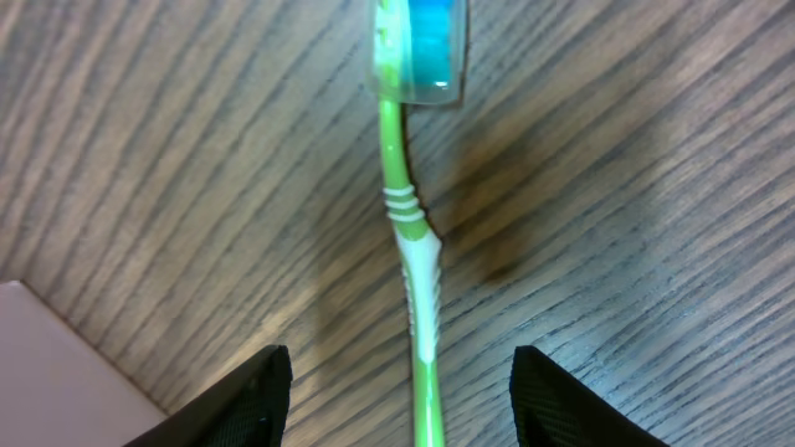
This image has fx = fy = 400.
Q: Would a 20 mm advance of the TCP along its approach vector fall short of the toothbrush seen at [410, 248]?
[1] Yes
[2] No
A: 1
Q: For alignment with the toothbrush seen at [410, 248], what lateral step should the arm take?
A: Right 5 mm.
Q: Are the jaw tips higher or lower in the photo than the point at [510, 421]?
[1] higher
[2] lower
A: 1
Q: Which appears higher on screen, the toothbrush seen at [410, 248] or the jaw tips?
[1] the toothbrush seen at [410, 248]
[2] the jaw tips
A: 1
